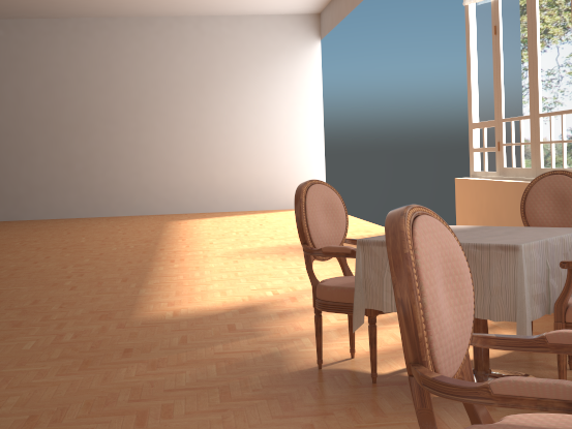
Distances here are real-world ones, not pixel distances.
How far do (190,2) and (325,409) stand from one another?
1405 cm

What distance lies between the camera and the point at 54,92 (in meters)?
18.3

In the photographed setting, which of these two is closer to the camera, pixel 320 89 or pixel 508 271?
pixel 508 271

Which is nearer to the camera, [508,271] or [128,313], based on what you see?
[508,271]

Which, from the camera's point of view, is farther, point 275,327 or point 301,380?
point 275,327

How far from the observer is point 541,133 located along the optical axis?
692 cm

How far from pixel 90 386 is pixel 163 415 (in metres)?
0.69

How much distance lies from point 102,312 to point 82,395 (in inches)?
92.4

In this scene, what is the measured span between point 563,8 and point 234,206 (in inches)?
504

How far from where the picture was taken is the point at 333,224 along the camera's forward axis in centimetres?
467

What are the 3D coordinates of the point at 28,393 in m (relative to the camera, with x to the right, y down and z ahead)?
(-1.19, 0.83, 4.29)

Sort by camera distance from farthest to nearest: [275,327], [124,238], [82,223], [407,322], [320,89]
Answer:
[320,89] > [82,223] > [124,238] > [275,327] > [407,322]

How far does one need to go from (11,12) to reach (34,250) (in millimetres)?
7505

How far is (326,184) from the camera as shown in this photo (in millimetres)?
4723

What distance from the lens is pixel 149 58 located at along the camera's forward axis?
60.4 ft

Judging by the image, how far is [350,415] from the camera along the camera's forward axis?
3725 millimetres

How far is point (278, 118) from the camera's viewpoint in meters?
18.8

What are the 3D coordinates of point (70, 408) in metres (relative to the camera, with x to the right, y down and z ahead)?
(-0.92, 0.83, 3.99)

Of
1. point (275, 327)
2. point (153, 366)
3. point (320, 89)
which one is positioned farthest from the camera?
point (320, 89)

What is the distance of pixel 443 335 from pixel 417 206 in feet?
0.97

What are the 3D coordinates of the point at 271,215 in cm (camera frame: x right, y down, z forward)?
(-27, 2, 1700)

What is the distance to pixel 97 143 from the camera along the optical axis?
18.4 metres

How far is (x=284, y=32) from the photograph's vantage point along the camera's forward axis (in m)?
18.7
